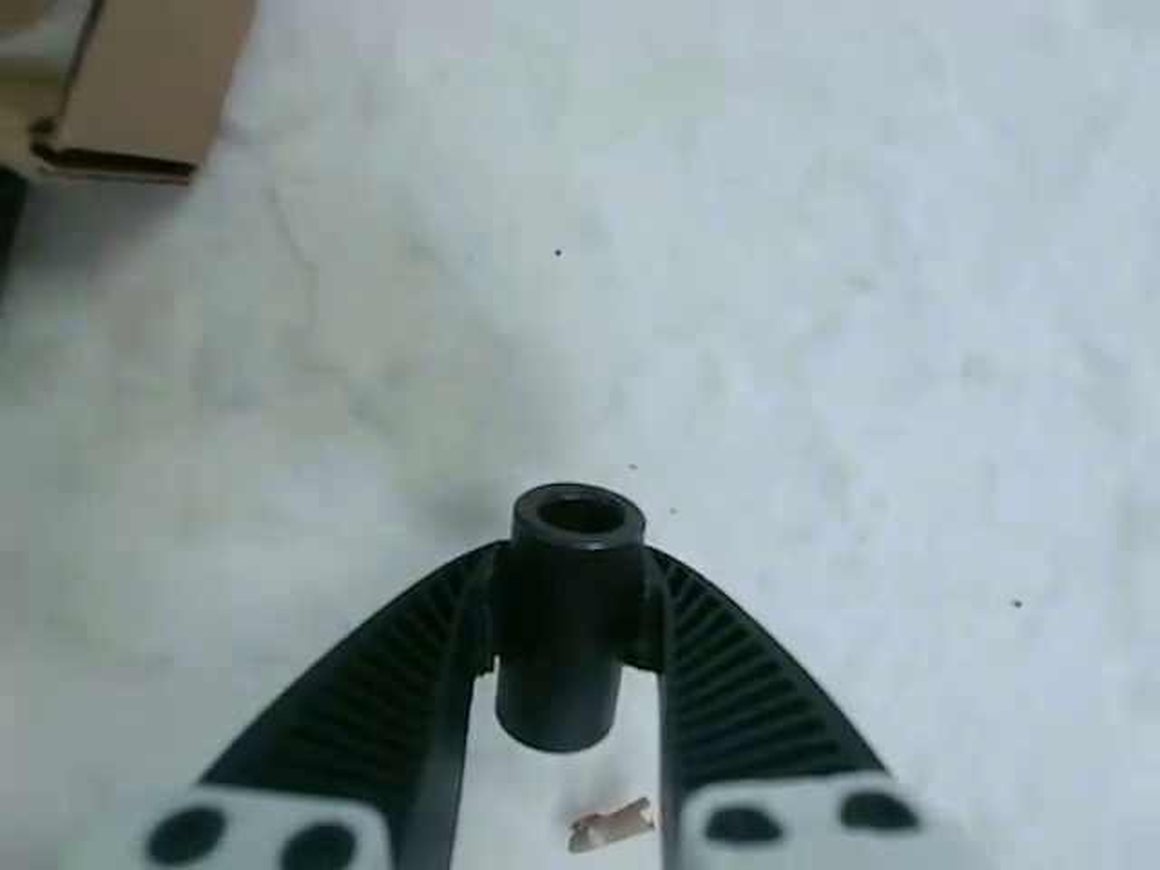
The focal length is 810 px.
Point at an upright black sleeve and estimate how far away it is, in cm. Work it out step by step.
Pixel: (571, 609)
Opposite edges: (541, 748), (590, 486)
Size in the image = √((590 − 541)² + (748 − 486)²) = 267 px
True size ≈ 4.0 cm
Distance from the camera = focal length × true size ÷ size in the image = 810 × 4.0 ÷ 267 = 12.1 cm
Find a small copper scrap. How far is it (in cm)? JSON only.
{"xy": [606, 829], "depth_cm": 16.0}
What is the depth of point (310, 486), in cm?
14.3
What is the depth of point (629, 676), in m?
0.153
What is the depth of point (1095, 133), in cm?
12.2
